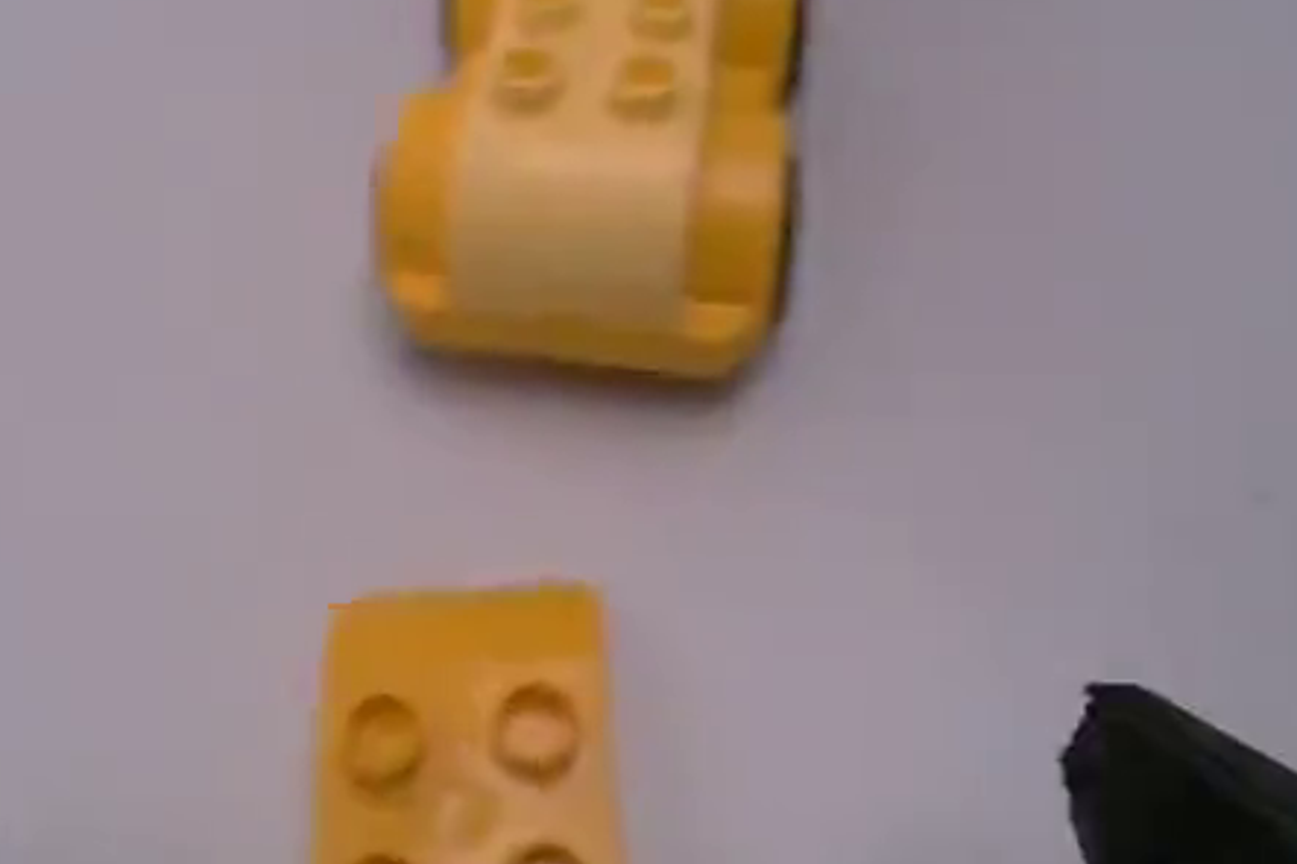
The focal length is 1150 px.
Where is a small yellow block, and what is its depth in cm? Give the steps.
Position in the image: (466, 812)
Edges: (311, 806), (619, 806)
Size in the image = 619 - 311 = 308 px
Actual size ≈ 3.2 cm
Depth = focal length · actual size / size in the image = 1150 · 3.2 / 308 = 11.9 cm
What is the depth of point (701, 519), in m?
0.158
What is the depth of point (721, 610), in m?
0.150
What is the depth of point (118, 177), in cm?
20.3
